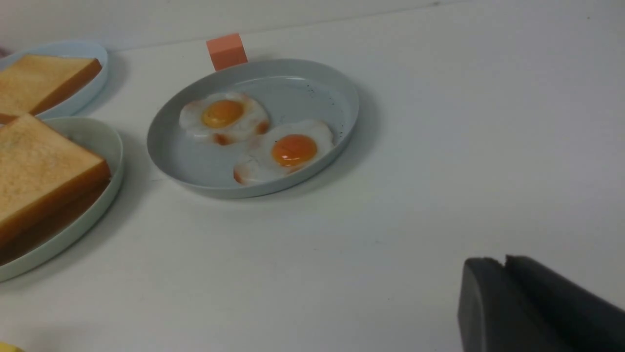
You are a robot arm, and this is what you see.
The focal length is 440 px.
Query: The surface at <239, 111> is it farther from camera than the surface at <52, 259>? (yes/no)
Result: Yes
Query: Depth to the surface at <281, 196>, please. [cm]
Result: 33
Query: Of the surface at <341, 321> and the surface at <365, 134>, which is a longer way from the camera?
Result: surface at <365, 134>
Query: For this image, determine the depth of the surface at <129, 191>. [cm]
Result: 36
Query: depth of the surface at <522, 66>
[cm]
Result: 41
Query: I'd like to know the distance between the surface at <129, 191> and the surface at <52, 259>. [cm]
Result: 7
